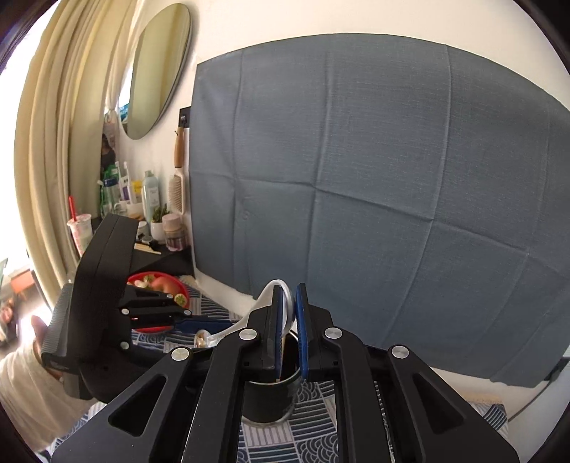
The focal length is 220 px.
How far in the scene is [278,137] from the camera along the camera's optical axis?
378 mm

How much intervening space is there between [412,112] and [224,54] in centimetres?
43.3

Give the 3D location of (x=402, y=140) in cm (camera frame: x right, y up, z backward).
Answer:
(17.8, 14.5, -27.2)

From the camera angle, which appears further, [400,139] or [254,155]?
[254,155]

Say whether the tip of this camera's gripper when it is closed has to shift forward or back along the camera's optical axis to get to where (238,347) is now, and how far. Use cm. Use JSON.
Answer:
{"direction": "back", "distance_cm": 6.0}

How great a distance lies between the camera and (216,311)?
0.487 m

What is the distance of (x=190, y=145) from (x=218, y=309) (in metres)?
0.430

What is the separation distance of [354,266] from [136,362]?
1.158ft

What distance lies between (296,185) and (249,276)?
26.2cm

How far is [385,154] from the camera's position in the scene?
29.3 cm

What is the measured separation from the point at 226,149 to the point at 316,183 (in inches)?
8.92

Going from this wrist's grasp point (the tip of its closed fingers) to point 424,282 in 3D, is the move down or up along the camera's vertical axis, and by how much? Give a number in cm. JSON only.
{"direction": "down", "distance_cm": 4.1}

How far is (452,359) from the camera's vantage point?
30.5 cm

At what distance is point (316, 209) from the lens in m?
0.380

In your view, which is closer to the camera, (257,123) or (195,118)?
(257,123)

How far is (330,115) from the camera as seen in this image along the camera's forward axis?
12.49 inches

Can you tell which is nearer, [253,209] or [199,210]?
[253,209]

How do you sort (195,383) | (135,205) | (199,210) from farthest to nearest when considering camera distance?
(135,205) → (199,210) → (195,383)

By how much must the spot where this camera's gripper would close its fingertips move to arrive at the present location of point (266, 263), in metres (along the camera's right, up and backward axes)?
(-0.041, -0.022, -0.356)

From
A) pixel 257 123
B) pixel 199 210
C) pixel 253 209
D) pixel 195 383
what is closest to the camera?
pixel 195 383

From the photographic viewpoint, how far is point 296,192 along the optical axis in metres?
0.391

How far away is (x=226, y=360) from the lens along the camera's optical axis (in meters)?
0.062

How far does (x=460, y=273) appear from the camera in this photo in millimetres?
271

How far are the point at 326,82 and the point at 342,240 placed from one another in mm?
278

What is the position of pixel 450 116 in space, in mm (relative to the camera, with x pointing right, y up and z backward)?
(246, 177, -216)

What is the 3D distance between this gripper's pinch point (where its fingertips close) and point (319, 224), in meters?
0.271

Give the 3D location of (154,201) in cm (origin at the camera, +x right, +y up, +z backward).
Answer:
(-43.2, 12.0, -63.4)
